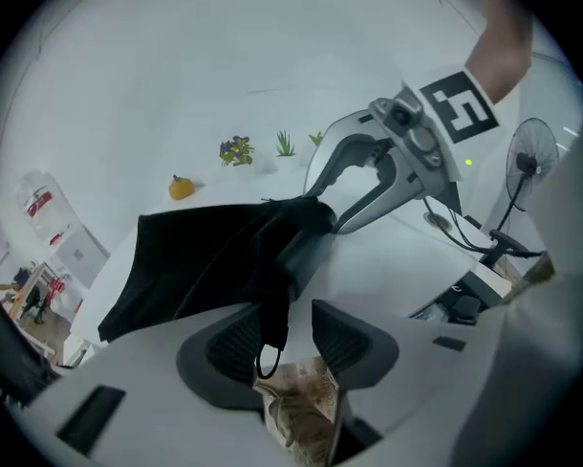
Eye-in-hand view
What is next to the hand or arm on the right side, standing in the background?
A standing fan is in the background next to the arm on the right.
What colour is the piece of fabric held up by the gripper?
The fabric is black.
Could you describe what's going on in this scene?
Two grippers are handling a dark piece of fabric above a white table. Small plants and a little pumpkin-like object sit near the far edge, against a pale wall. A standing fan is off to the right, and a cluttered area is visible on the left.
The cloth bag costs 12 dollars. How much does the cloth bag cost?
The cloth bag costs 12 dollars.
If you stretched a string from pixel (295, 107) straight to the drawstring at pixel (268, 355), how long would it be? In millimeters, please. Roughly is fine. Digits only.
670
